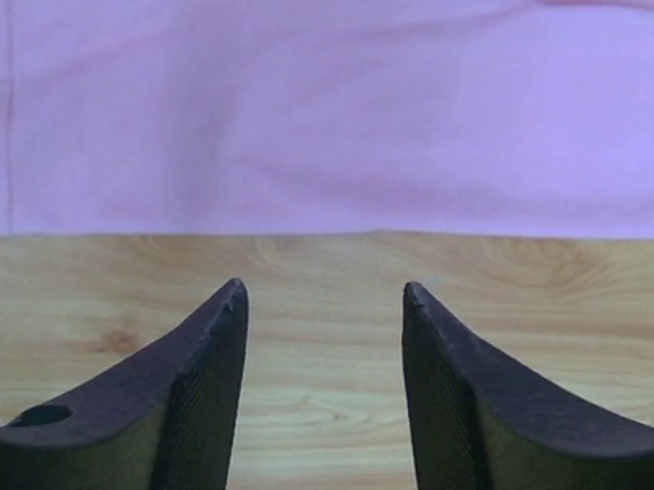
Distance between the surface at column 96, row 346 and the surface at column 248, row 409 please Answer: 7 centimetres
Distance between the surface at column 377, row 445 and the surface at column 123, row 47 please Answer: 21 centimetres
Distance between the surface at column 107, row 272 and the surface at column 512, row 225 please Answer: 17 centimetres
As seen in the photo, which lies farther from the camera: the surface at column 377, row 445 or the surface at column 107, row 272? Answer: The surface at column 377, row 445
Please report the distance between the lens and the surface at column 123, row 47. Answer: 22 centimetres
